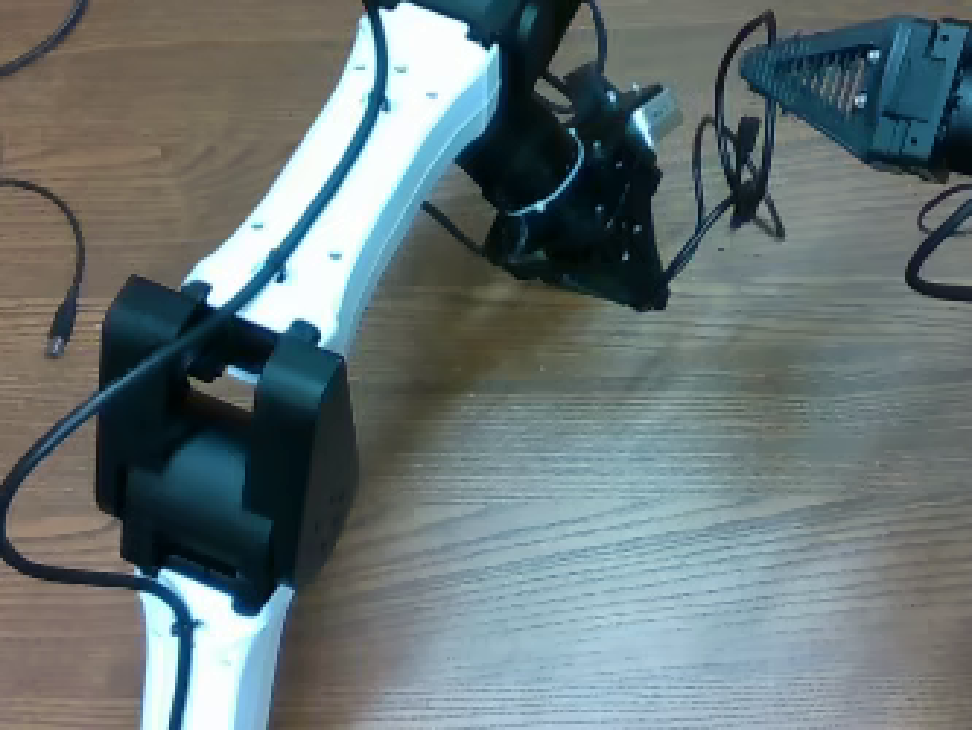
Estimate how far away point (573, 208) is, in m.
0.718
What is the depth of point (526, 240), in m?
0.741
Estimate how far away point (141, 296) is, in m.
0.506
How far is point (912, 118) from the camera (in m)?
0.588
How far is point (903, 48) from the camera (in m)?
0.610
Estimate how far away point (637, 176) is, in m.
0.715
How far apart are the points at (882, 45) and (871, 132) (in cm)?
4.1
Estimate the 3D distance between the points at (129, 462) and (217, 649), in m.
0.102
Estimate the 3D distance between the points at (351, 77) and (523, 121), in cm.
13.6
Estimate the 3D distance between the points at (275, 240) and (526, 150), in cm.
20.2
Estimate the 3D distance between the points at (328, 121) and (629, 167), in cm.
20.8
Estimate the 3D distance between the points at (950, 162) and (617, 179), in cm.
18.2
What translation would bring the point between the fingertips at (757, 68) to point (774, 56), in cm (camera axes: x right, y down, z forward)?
0.7, -0.4, -0.9
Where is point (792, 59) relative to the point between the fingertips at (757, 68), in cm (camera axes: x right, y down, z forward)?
1.5, -0.2, -1.4
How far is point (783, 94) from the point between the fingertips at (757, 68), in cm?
2.2
